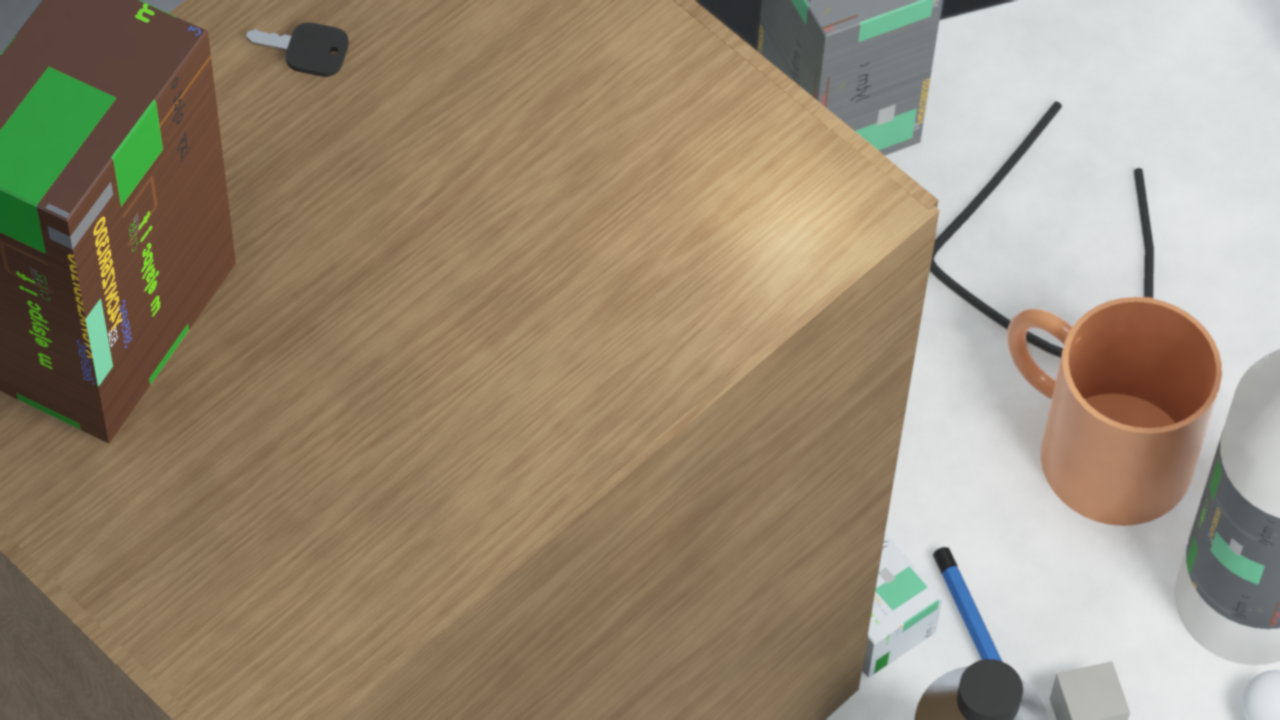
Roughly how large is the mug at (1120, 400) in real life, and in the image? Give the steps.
True span ≈ 12.1 cm
Edge pixels: (1108, 301), (1135, 524)
Span in the image = √((1135 − 1108)² + (524 − 301)²) = 225 px
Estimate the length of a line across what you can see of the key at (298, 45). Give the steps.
True span ≈ 4.3 cm
Edge pixels: (246, 35), (345, 55)
Span in the image = √((345 − 246)² + (55 − 35)²) = 101 px
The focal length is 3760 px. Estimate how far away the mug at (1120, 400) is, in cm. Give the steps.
Depth = focal length × true span ÷ span in the image = 3760 × 12.1 ÷ 225 = 202.2 cm
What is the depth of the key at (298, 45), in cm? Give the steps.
Depth = focal length × true span ÷ span in the image = 3760 × 4.3 ÷ 101 = 160.1 cm
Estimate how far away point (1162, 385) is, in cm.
197.0
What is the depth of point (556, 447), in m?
1.47
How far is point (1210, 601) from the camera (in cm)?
188.2
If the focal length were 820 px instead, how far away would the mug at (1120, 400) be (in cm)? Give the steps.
Depth = focal length × true span ÷ span in the image = 820 × 12.1 ÷ 225 = 44.1 cm
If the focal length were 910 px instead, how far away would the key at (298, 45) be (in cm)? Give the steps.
Depth = focal length × true span ÷ span in the image = 910 × 4.3 ÷ 101 = 38.7 cm
